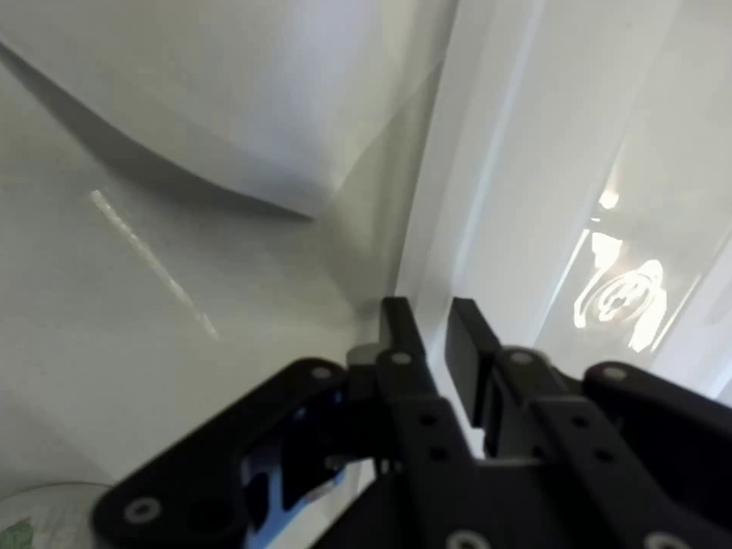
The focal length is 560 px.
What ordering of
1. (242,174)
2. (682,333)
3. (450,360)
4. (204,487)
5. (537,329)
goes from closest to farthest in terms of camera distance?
(204,487)
(242,174)
(450,360)
(537,329)
(682,333)

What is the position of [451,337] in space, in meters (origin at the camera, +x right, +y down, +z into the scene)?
(0.024, 0.018, 0.163)

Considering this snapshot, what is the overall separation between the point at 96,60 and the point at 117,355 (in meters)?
0.085

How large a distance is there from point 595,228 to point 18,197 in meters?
0.166

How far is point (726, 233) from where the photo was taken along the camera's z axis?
207 mm

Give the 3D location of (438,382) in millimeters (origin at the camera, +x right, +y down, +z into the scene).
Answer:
(24, 36, 190)

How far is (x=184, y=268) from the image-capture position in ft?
0.490

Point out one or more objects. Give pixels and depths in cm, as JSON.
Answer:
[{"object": "lid", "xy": [584, 145], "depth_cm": 16.4}, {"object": "white paper", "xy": [214, 91], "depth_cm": 12.4}]

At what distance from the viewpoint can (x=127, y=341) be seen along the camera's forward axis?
157mm

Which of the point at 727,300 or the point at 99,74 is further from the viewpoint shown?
the point at 727,300

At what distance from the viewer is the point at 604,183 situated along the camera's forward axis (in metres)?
0.176

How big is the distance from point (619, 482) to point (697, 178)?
0.138 m

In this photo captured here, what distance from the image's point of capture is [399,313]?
0.155m

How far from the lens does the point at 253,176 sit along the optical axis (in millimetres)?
139

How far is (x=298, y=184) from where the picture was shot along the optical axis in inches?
5.70

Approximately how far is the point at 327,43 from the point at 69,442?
0.477ft

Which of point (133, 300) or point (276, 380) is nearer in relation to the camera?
point (276, 380)

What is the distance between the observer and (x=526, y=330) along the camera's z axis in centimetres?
20.7
